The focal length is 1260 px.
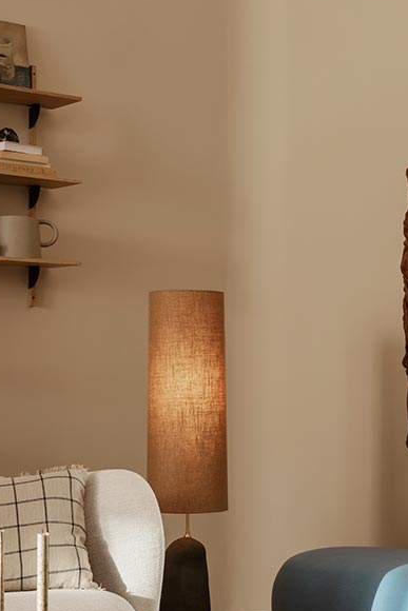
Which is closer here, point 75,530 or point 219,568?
point 75,530

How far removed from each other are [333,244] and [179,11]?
127 cm

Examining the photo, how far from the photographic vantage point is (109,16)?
216 inches

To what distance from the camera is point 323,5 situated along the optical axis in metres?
5.59

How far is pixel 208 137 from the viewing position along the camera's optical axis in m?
5.80

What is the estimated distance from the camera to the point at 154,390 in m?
4.48

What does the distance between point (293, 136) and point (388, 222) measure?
29.5 inches

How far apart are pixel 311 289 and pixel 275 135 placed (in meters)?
0.76

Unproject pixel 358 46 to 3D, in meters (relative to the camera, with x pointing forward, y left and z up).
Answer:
(5.41, -0.66, 1.10)

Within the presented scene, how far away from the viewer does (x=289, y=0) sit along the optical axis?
18.9 ft

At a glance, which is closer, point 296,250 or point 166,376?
point 166,376

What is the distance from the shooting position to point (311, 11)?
5.65 meters

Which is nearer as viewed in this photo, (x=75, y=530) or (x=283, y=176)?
(x=75, y=530)

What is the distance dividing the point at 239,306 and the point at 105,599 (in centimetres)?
244

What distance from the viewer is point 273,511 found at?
5624 millimetres

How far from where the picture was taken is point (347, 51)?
17.9 feet

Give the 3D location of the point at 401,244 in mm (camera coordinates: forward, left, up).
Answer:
(5135, -805, 248)

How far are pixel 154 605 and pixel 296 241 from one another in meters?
2.29

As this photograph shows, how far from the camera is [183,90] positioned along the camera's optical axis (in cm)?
571

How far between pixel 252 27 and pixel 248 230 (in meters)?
0.94

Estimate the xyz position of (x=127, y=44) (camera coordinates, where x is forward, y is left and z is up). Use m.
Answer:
(5.53, 0.33, 1.13)
